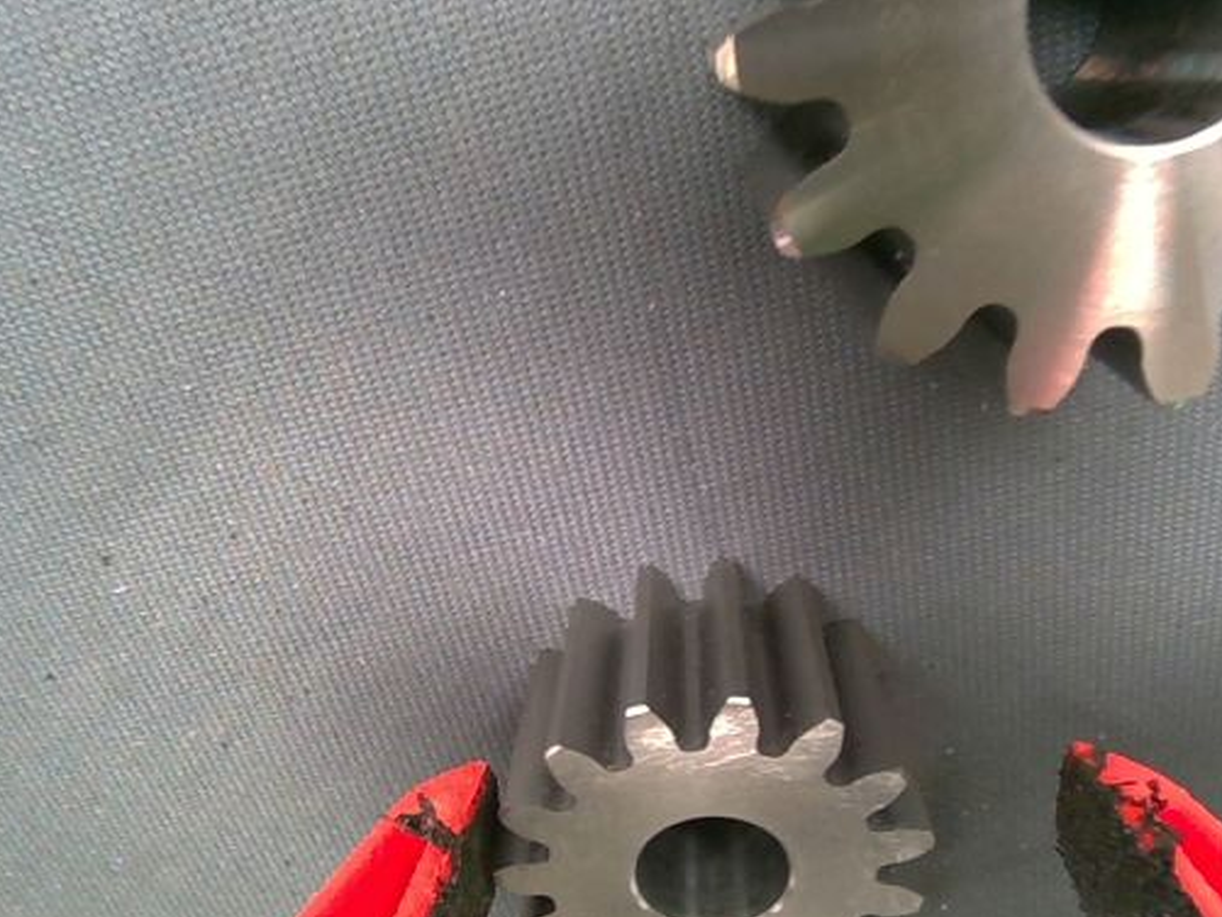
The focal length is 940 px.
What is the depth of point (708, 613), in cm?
9.8
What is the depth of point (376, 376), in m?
0.093
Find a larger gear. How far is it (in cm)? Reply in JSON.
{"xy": [1076, 176], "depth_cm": 5.8}
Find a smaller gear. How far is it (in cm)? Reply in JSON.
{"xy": [720, 837], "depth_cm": 9.4}
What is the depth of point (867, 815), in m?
0.082
